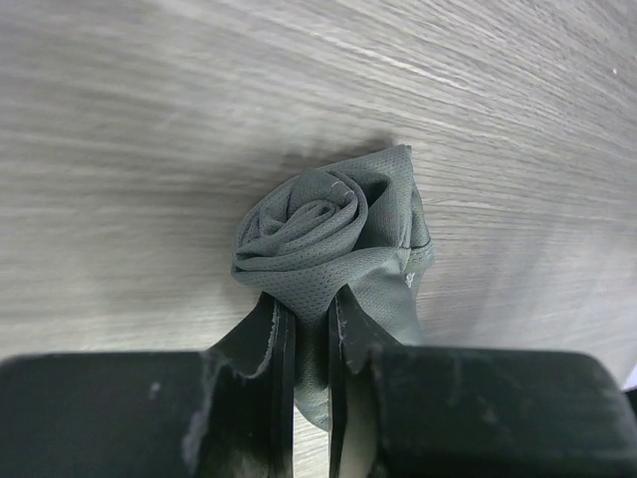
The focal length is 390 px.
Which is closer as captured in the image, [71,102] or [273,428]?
[273,428]

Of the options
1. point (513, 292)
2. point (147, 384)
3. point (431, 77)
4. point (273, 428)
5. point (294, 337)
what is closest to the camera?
point (147, 384)

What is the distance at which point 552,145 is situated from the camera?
0.22 meters

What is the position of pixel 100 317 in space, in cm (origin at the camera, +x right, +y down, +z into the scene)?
(-7.4, 2.5, 13.0)

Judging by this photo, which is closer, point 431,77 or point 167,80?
point 167,80

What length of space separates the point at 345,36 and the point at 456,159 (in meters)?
0.08

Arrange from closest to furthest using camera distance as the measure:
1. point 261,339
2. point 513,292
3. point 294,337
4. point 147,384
point 147,384 < point 261,339 < point 294,337 < point 513,292

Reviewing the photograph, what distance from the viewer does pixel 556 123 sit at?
21.6 centimetres

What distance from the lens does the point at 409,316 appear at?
16.5cm

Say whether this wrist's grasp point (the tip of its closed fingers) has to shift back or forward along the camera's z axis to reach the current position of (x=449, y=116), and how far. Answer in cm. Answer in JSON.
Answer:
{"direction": "forward", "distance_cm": 2.3}

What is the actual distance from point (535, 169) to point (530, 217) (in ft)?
0.10

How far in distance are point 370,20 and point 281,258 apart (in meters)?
0.09

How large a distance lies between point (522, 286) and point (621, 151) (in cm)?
11.5

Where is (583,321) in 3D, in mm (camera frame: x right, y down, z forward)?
(247, 75, 361)

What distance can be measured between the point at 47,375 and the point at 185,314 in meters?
0.12

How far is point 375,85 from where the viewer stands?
147 mm

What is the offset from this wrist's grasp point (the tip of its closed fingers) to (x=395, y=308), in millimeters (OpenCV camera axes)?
(34, 8, 6)

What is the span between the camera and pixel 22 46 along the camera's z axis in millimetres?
94

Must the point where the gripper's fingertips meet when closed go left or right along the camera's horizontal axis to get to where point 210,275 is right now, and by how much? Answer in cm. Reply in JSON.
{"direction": "left", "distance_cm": 3.7}

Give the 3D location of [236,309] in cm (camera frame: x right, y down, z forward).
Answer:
(-3.3, 2.7, 15.6)

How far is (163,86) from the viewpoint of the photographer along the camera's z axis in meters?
0.11

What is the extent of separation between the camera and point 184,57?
11.2cm

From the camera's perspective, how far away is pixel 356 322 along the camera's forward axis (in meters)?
0.10

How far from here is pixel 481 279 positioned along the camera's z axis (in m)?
0.24

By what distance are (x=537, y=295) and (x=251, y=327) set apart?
0.27 meters

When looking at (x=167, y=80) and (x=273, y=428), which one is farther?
(x=167, y=80)

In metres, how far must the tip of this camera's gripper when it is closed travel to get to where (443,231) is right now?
0.09
